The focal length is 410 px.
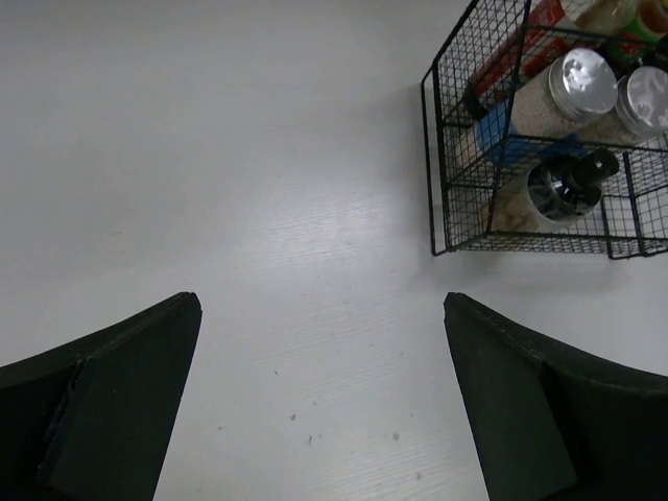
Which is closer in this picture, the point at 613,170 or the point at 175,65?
the point at 613,170

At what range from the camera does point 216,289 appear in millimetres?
410

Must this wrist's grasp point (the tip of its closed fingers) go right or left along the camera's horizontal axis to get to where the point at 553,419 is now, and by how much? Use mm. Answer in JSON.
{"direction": "right", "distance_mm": 46}

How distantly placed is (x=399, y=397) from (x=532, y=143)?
0.276 meters

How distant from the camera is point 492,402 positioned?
0.105 m

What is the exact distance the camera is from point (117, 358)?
9.4 centimetres

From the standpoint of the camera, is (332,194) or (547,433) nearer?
(547,433)

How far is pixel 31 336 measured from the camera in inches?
14.53

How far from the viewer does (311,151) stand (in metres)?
0.459

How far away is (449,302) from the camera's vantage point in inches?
5.70

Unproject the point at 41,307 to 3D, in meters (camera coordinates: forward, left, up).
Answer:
(0.375, 0.274, -0.047)

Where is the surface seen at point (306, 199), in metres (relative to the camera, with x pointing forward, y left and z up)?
(0.447, 0.033, 0.062)

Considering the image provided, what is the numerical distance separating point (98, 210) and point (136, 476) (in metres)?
0.366

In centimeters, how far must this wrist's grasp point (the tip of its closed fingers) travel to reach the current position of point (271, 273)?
28.1

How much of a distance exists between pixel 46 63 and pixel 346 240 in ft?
1.185

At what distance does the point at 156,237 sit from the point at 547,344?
15.41 inches

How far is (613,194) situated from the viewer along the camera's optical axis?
0.516 m

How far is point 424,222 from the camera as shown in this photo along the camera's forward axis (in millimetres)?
470

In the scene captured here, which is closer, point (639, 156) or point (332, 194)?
point (332, 194)

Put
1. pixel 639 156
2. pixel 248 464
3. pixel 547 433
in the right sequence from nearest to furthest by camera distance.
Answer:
pixel 547 433 < pixel 248 464 < pixel 639 156

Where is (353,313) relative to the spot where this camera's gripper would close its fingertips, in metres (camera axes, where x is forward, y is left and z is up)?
(0.284, -0.023, -0.044)

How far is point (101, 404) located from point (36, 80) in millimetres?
464

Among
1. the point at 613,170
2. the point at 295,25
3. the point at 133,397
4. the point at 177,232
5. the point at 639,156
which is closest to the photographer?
the point at 133,397

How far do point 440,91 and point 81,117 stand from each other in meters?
0.399

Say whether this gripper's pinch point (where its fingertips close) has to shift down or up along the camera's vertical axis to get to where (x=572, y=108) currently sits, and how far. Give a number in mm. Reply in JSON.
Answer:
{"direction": "up", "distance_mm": 132}

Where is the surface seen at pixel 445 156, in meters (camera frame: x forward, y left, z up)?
(0.461, -0.122, 0.114)

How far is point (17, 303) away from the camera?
0.372 m
